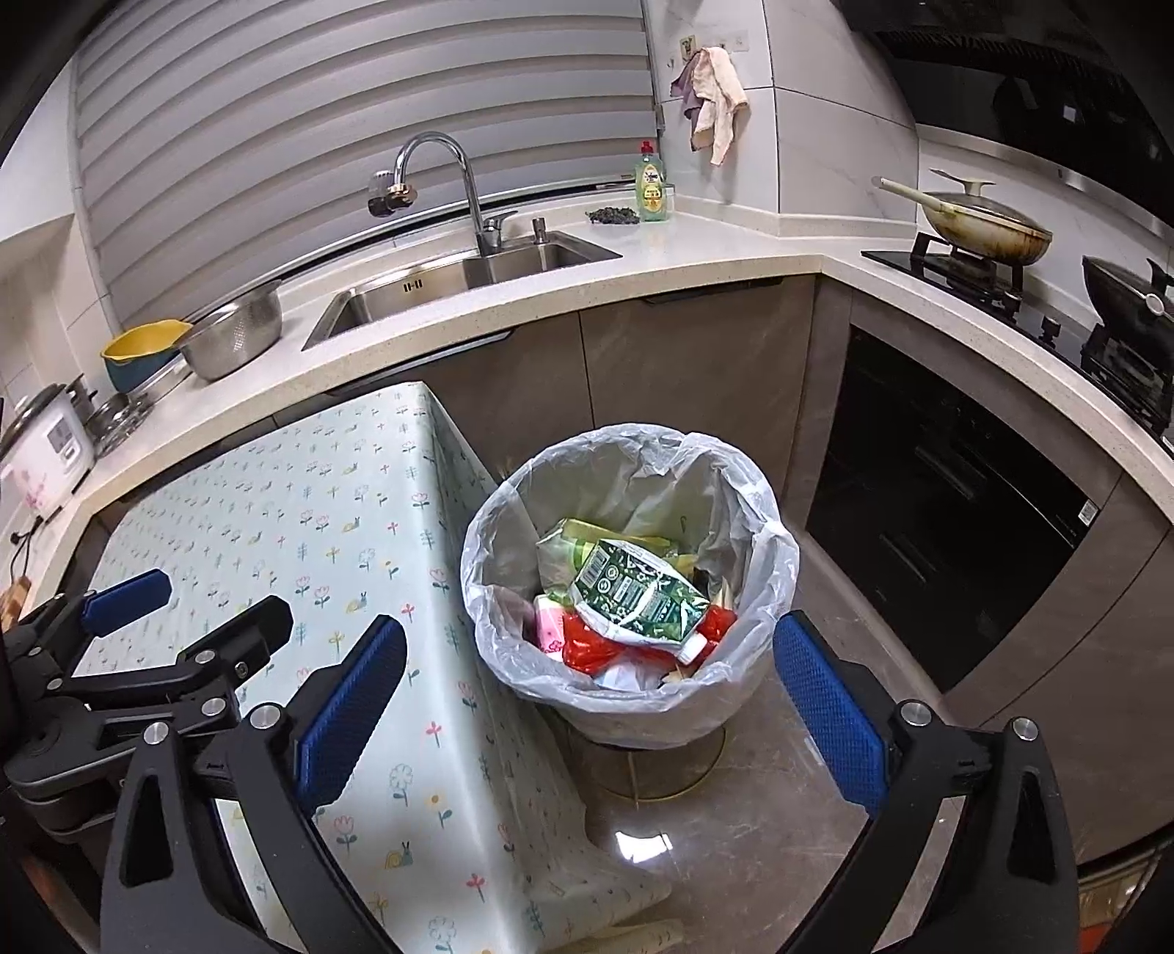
From the lens, the translucent white plastic bag is about 44 cm away.
Edge to edge, the green packet at pixel (625, 591) spans 8 cm.
Along its longest axis, the green packet at pixel (625, 591) measures 12 cm.
The green packet at pixel (625, 591) lies at roughly 38 cm from the camera.
A string stretched from the green packet at pixel (625, 591) to the translucent white plastic bag at pixel (629, 478) would measure 12 cm.
